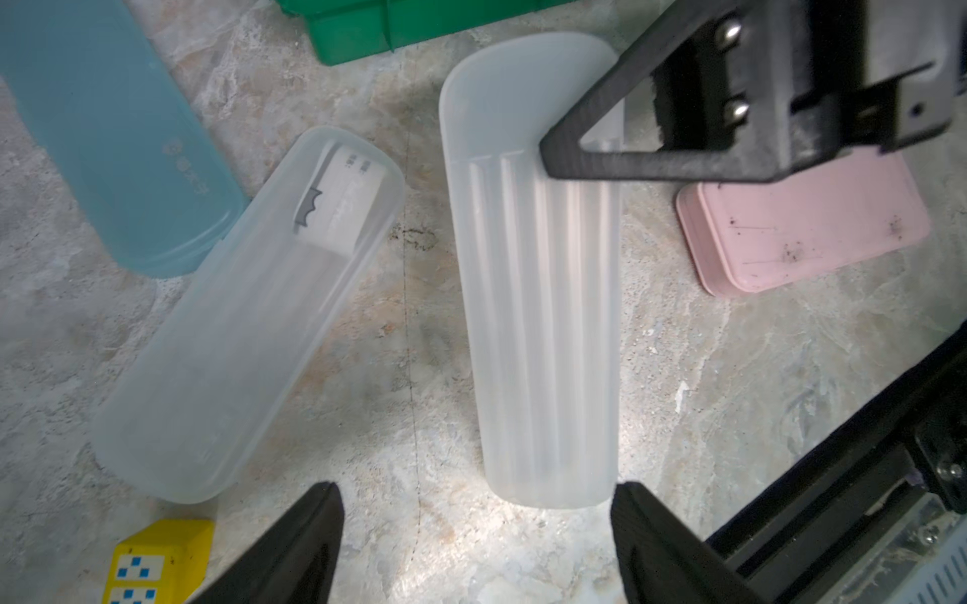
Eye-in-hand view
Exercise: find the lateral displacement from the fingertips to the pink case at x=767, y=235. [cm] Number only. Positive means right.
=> 20.3
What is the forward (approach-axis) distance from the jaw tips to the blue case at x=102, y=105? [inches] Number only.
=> 6.6
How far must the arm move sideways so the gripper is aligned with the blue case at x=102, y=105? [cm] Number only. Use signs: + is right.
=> -22.5
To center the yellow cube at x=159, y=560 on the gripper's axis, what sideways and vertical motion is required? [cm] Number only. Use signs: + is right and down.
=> (-14.9, 8.3)
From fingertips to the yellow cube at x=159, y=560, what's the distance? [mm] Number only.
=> 173
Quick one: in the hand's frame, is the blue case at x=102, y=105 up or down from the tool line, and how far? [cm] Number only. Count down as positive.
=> -9.6
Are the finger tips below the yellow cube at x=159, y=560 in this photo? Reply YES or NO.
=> NO
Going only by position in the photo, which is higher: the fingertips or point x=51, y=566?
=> the fingertips
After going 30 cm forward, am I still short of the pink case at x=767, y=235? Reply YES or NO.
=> NO
